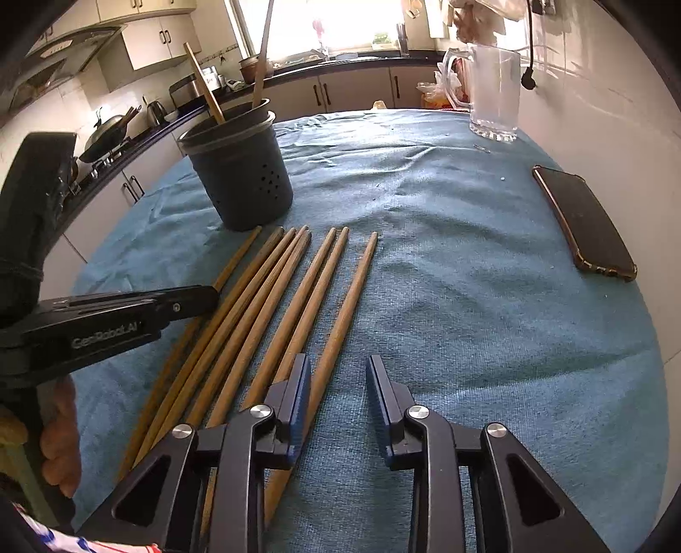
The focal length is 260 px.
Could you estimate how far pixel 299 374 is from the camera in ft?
0.34

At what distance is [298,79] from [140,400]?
1.48 metres

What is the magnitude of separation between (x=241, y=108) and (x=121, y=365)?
245 millimetres

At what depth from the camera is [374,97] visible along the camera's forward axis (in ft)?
3.44

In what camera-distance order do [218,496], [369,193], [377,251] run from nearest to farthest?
[218,496], [377,251], [369,193]

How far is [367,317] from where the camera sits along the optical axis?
0.480ft

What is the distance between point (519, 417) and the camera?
93mm

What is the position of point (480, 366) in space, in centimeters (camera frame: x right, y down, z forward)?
(7.4, 3.7, 11.6)

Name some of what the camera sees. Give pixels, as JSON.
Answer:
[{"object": "dark phone", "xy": [583, 221]}]

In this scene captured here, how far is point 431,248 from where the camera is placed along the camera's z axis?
170mm

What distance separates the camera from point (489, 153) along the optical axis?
24.7 cm

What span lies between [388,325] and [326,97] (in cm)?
141.5

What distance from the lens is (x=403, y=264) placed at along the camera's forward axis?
0.541 feet

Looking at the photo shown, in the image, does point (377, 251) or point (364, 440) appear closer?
point (364, 440)

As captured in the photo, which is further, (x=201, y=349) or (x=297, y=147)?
(x=297, y=147)

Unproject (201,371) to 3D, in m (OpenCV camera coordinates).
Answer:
(-0.080, 0.046, 0.136)

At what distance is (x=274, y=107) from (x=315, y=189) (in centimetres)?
135.0

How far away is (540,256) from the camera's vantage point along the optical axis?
14.7 centimetres
